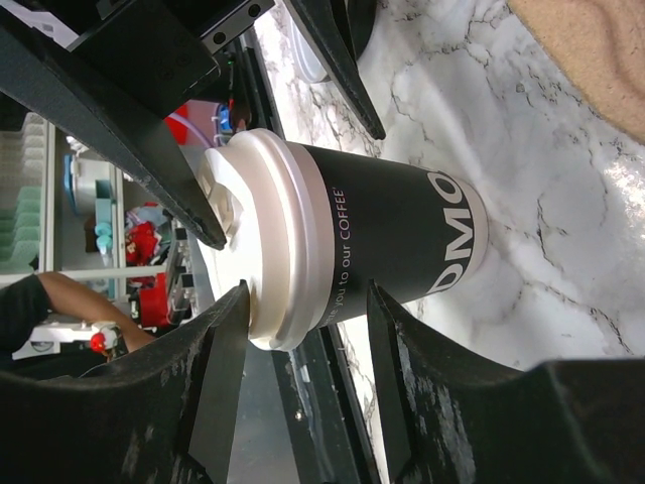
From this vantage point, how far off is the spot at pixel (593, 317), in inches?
Approx. 6.0 inches.
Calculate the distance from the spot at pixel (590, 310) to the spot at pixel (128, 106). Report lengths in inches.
Approx. 8.0 inches.
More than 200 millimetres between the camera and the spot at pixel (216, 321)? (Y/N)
N.
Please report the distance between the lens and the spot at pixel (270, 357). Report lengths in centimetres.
Approx. 46.2 centimetres.
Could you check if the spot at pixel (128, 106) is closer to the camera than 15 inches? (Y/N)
Y.
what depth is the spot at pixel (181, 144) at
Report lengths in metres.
Approx. 0.884 metres.
